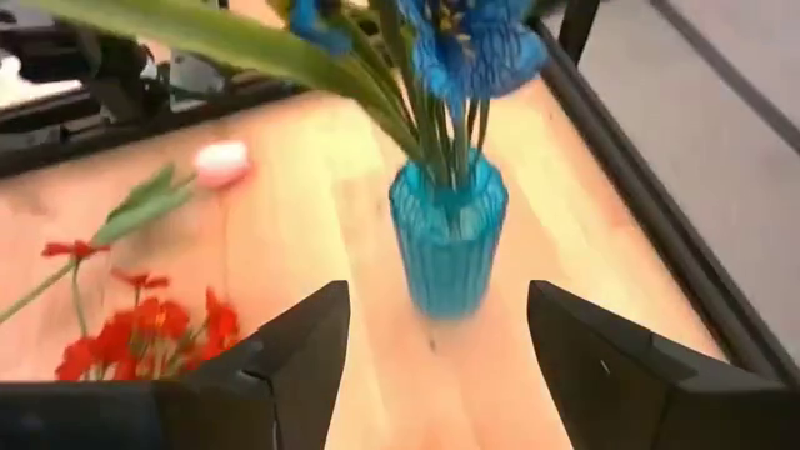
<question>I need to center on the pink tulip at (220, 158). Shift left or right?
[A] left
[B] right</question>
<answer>[A]</answer>
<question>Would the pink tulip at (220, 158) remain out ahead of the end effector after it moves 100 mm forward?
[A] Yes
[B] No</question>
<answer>[A]</answer>
